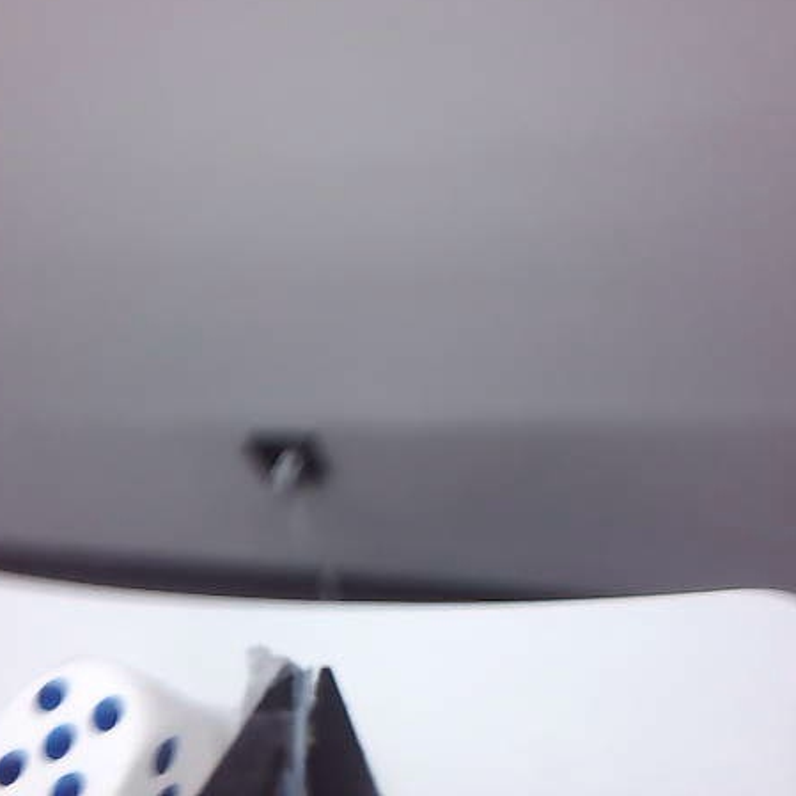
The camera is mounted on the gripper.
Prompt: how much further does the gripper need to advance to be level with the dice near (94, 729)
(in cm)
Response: Roughly 16.3 cm.

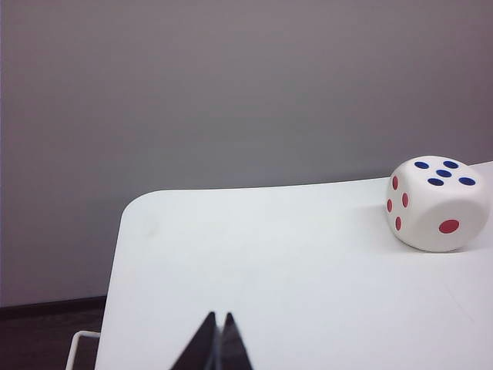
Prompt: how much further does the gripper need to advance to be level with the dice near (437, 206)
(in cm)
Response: Roughly 24.9 cm.

